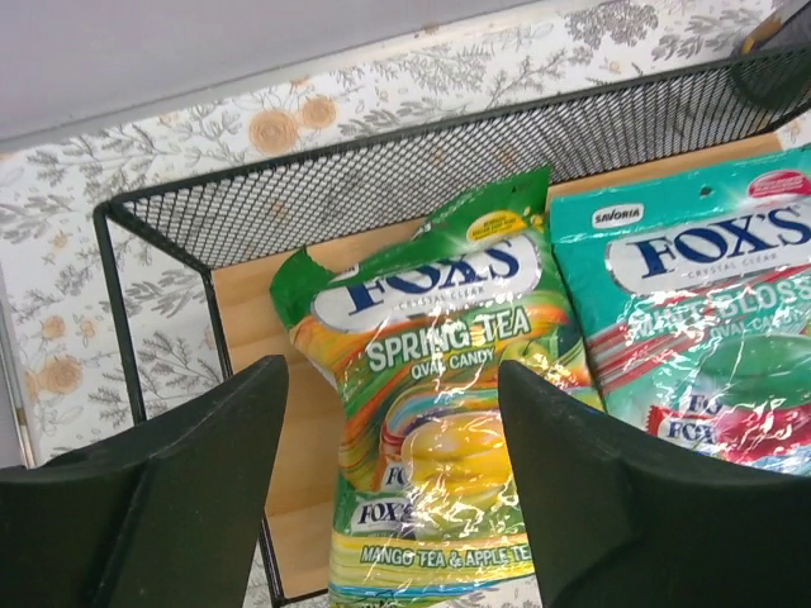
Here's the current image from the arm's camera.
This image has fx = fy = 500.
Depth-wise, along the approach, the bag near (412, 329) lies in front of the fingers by 3.2 cm.
